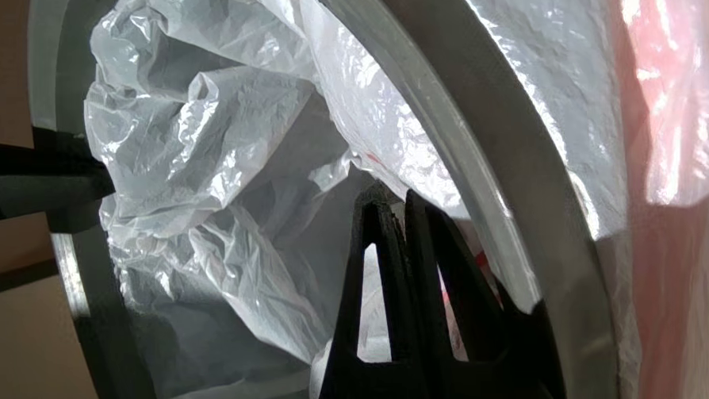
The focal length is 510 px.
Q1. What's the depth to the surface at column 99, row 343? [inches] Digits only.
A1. 11.7

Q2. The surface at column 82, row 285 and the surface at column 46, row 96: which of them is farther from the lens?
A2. surface at column 82, row 285

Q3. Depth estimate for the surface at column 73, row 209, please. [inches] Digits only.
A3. 11.4

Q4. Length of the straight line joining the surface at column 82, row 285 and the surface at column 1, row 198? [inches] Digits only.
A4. 2.7

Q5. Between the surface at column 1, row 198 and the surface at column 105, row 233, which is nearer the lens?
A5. surface at column 1, row 198

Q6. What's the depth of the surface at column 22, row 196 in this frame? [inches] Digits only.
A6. 10.3

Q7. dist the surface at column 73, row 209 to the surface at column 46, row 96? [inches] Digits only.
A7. 2.6

